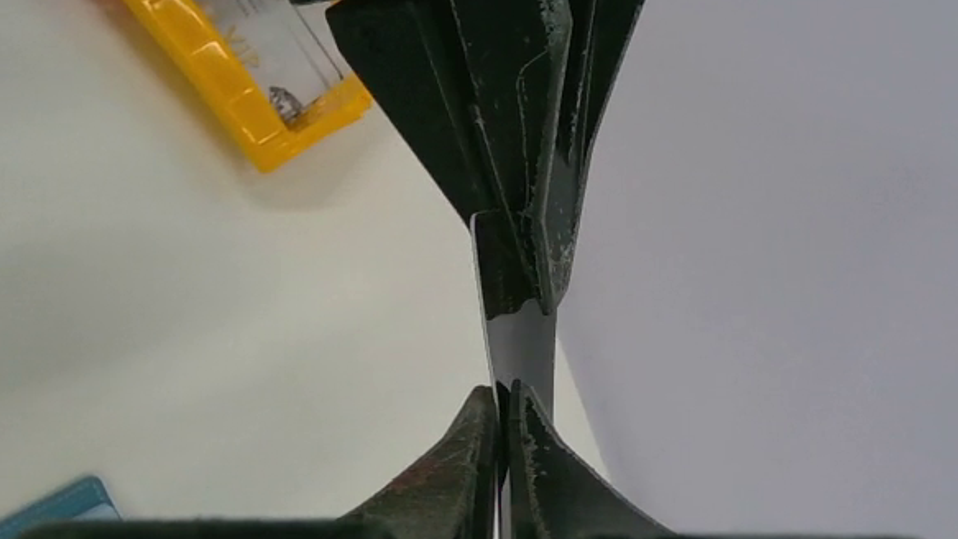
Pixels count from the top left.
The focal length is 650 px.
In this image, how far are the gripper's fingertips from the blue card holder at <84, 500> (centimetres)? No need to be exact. 24 centimetres in a straight line.
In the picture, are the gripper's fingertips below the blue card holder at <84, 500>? No.
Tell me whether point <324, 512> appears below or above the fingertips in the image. In the image, point <324, 512> is below the fingertips.
